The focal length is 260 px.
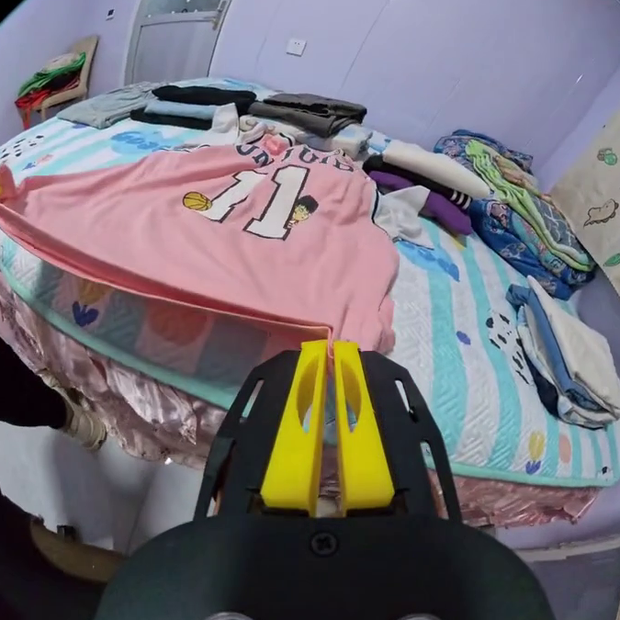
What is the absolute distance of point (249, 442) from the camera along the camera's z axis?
0.068 meters

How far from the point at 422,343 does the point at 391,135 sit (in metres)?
1.211

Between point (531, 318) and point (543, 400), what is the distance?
16.8 cm

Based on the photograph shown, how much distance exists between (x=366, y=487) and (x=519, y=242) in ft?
2.549

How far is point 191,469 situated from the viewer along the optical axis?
0.471m

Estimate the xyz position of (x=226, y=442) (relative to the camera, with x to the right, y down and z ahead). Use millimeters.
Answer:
(-26, 38, 68)

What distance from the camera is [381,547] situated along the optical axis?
0.036 meters

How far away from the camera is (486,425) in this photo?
0.231 metres

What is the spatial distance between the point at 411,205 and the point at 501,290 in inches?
10.63

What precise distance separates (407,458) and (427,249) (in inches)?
17.49

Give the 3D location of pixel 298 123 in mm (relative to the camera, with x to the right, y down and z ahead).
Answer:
(-32, -403, 485)

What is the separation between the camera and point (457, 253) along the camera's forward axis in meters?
0.485

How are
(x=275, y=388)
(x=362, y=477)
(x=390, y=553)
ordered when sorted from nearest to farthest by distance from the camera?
(x=390, y=553)
(x=362, y=477)
(x=275, y=388)

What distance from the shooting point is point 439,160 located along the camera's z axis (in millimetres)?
489

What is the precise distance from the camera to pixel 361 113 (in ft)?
1.964

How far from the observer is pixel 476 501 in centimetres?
26.9

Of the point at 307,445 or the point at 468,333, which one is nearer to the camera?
the point at 307,445

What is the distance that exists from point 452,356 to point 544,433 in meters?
0.202

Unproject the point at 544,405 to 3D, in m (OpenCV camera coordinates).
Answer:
(0.367, 0.138, 0.279)

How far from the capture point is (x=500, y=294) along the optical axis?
45.4 cm

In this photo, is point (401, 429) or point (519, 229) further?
point (519, 229)

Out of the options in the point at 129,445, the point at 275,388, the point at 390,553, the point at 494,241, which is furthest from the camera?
the point at 494,241

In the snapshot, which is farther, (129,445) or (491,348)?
(129,445)
